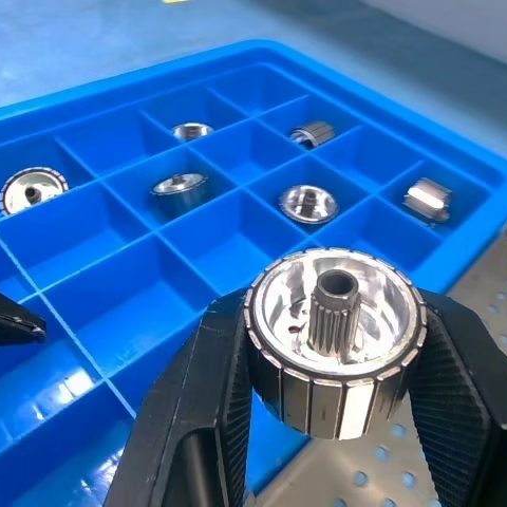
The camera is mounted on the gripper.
the metal roller - width: 3 centimetres
